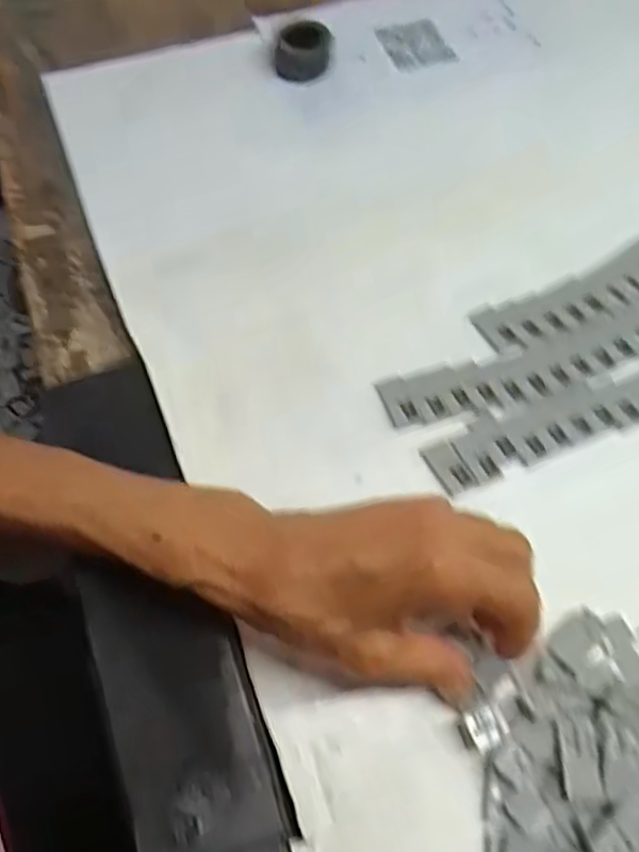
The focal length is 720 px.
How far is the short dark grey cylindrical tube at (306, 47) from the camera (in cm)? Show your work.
Endpoints: (302, 19), (302, 83)
True span: about 4.0 cm
Span in the image = 83 - 19 = 64 px
Depth = focal length * true span / span in the image = 720 * 4.0 / 64 = 45.0 cm
